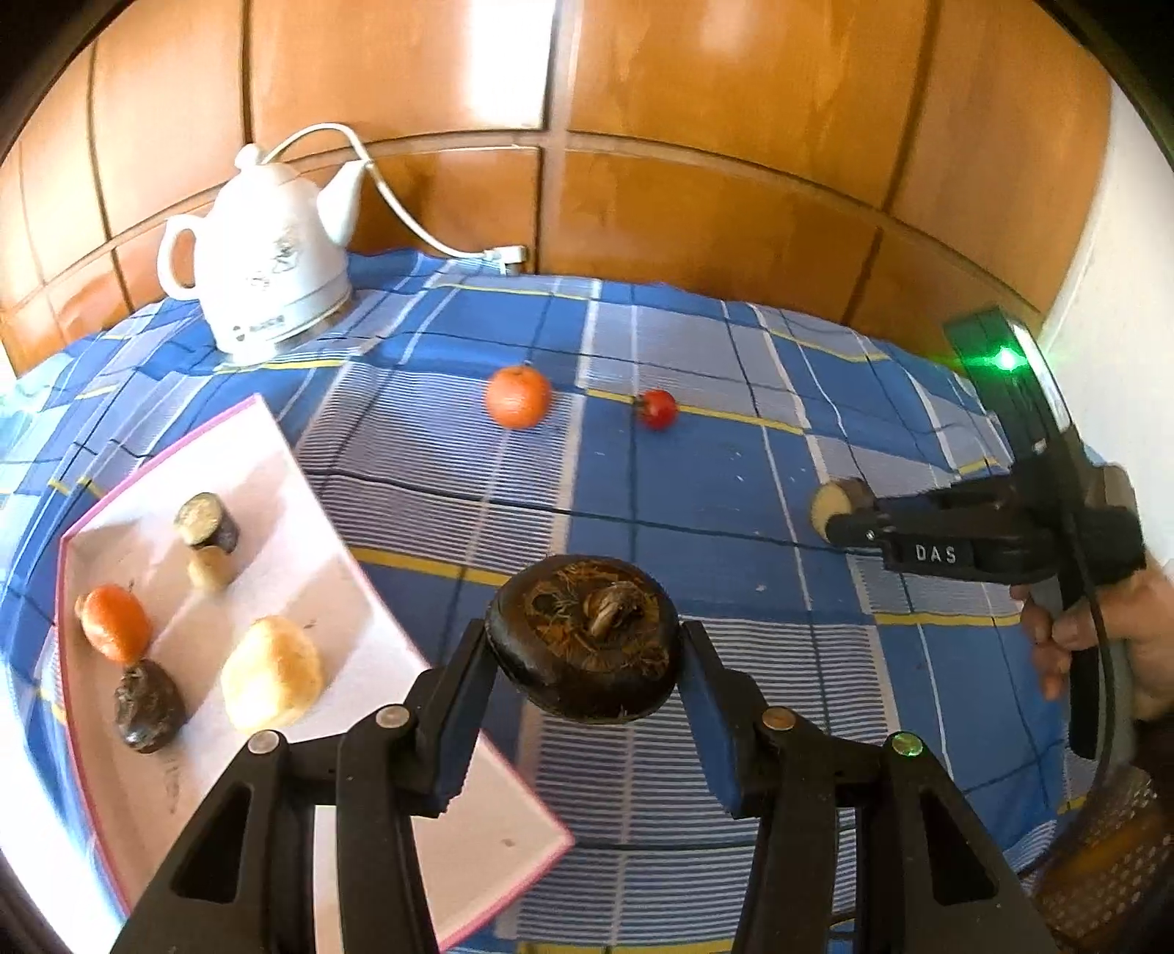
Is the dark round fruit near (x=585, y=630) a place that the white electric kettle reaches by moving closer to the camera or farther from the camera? Closer
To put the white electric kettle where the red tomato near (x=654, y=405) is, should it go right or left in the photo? Right
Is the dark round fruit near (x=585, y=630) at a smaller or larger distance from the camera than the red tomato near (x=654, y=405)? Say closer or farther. Closer
